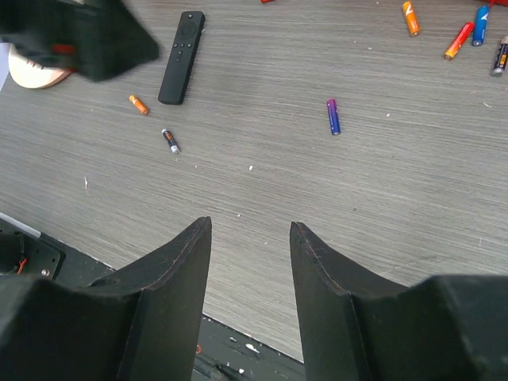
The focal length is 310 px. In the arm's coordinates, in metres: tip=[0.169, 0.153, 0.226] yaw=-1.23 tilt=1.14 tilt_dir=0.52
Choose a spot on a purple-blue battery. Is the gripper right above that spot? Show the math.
Purple-blue battery: pixel (330, 103)
Going straight down, the gripper lands at: (322, 249)
Gap right in the image ≈ 0.018 m
Gap up in the image ≈ 0.169 m
Image right, in the arm's axes = (cos(yaw), sin(yaw)) = (cos(-1.23), sin(-1.23)) = (0.334, -0.942)
Image up, in the arm's axes = (-sin(yaw), cos(yaw)) = (0.942, 0.334)
Move = gap right × image right + gap up × image up = 0.018 × (0.334, -0.942) + 0.169 × (0.942, 0.334) = (0.165, 0.039) m
Target = tip + move = (0.169, 0.153) + (0.165, 0.039) = (0.334, 0.192) m
Distance to move = √(0.165² + 0.039²) = 0.170 m
Lined up (within 0.02 m)? 0.170 ≥ 0.02, so no
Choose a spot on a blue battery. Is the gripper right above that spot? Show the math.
Blue battery: pixel (482, 15)
Going straight down, the gripper lands at: (322, 249)
Gap right in the image ≈ 0.181 m
Gap up in the image ≈ 0.242 m
Image right, in the arm's axes = (cos(yaw), sin(yaw)) = (cos(-1.23), sin(-1.23)) = (0.334, -0.942)
Image up, in the arm's axes = (-sin(yaw), cos(yaw)) = (0.942, 0.334)
Move = gap right × image right + gap up × image up = 0.181 × (0.334, -0.942) + 0.242 × (0.942, 0.334) = (0.288, -0.090) m
Target = tip + move = (0.169, 0.153) + (0.288, -0.090) = (0.457, 0.063) m
Distance to move = √(0.288² + (-0.090)²) = 0.302 m
Lined up (within 0.02 m)? 0.302 ≥ 0.02, so no
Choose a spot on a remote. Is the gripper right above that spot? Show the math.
Remote: pixel (186, 43)
Going straight down, the gripper lands at: (322, 249)
Gap right in the image ≈ -0.185 m
Gap up in the image ≈ 0.302 m
Image right, in the arm's axes = (cos(yaw), sin(yaw)) = (cos(-1.23), sin(-1.23)) = (0.334, -0.942)
Image up, in the arm's axes = (-sin(yaw), cos(yaw)) = (0.942, 0.334)
Move = gap right × image right + gap up × image up = -0.185 × (0.334, -0.942) + 0.302 × (0.942, 0.334) = (0.223, 0.275) m
Target = tip + move = (0.169, 0.153) + (0.223, 0.275) = (0.392, 0.428) m
Distance to move = √(0.223² + 0.275²) = 0.354 m
Lined up (within 0.02 m)? 0.354 ≥ 0.02, so no
